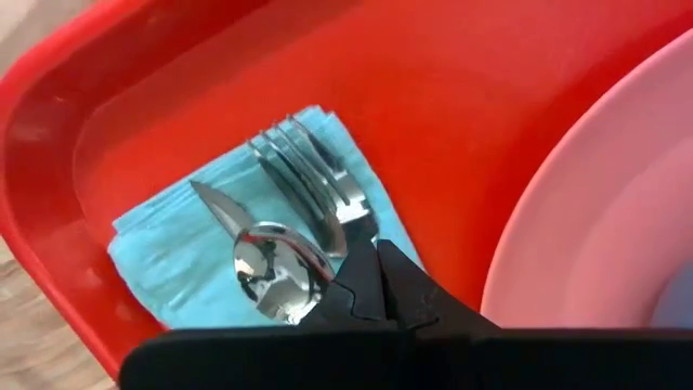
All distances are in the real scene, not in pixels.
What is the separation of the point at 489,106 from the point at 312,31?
7.5 cm

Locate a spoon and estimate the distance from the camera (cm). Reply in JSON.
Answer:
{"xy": [271, 265], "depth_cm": 15.2}

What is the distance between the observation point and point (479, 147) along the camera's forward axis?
143mm

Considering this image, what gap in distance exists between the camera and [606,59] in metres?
0.13

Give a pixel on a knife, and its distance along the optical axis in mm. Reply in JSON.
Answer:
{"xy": [217, 206], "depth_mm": 151}

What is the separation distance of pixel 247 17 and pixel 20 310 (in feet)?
0.65

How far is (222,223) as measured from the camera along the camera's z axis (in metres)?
0.15

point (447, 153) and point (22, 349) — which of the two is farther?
point (22, 349)

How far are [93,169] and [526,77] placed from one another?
0.19 metres

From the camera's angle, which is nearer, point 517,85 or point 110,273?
point 517,85

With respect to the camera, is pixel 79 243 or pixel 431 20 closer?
pixel 431 20

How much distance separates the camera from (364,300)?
0.07m

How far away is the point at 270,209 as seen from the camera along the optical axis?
151 mm

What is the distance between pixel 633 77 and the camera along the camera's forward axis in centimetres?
11.3

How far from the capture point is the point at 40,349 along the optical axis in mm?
195

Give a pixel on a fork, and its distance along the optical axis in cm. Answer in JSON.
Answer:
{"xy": [309, 178], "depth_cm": 14.3}

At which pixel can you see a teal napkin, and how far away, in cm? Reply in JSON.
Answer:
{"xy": [172, 260], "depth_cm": 15.9}

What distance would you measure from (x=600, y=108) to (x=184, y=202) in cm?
16.3

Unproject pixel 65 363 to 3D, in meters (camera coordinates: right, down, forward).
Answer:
(-0.161, 0.094, 0.197)

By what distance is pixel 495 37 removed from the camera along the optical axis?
0.429 feet

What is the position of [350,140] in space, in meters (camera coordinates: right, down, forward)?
(0.001, -0.023, 0.140)
